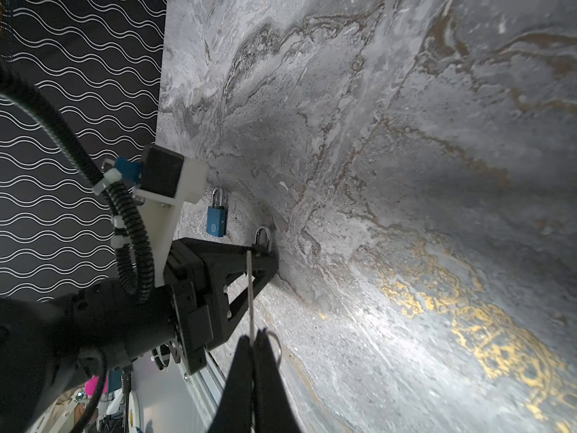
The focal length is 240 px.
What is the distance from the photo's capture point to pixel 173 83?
0.489m

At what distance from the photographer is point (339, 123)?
19.2cm

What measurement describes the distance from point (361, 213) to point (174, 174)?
13.4 cm

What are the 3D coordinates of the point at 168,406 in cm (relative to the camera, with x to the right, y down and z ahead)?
(-23.4, 34.5, 44.6)

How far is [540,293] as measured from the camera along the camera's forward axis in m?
0.121

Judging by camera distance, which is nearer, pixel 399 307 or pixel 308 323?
pixel 399 307

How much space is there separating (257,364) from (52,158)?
715 mm

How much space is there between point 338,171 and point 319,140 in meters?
0.033

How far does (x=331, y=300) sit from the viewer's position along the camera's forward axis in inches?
7.67

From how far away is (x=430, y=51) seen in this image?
0.492 ft

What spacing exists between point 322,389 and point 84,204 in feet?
2.230

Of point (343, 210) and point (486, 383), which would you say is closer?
point (486, 383)

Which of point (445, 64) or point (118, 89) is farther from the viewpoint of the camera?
point (118, 89)

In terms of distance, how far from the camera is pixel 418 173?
0.503ft

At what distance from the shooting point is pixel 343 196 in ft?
0.619

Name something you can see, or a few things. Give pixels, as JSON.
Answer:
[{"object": "key", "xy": [250, 296]}]

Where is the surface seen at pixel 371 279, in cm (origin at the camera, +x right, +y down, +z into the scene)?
(5.4, 3.9, 17.2)

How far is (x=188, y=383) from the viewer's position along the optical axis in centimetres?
37.4
